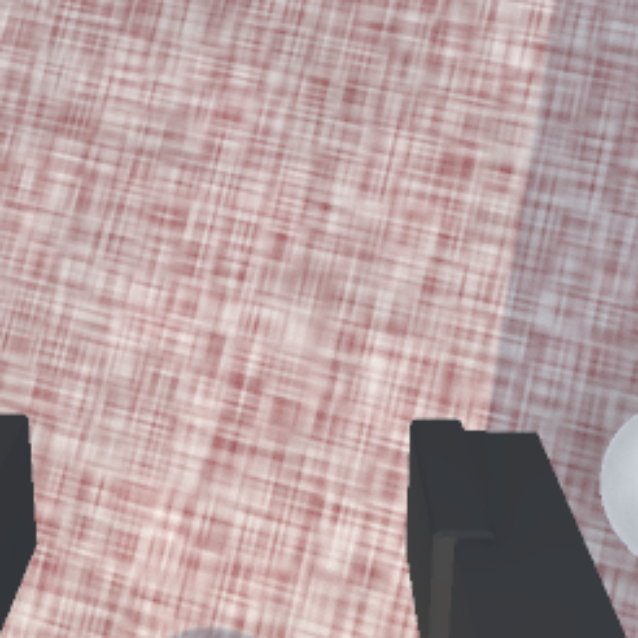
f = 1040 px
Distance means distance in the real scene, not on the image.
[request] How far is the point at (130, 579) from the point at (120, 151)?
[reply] 19.3 centimetres
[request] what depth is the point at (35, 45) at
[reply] 48.8 centimetres
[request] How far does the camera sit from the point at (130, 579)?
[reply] 47.9 centimetres
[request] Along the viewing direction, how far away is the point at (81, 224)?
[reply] 48.4 centimetres
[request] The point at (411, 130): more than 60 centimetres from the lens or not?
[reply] no
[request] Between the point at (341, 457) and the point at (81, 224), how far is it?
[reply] 16.0 centimetres
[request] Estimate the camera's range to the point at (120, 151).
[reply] 48.3 centimetres
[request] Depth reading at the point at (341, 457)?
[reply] 47.1 centimetres
